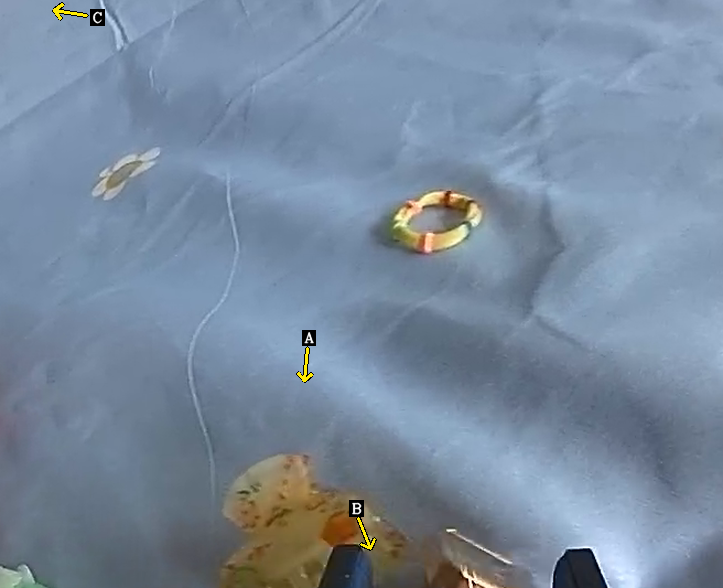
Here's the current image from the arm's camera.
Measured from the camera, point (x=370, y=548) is 5.4 inches away.
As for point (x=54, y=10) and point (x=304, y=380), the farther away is point (x=54, y=10).
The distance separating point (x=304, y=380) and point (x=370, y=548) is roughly 2.5 inches.
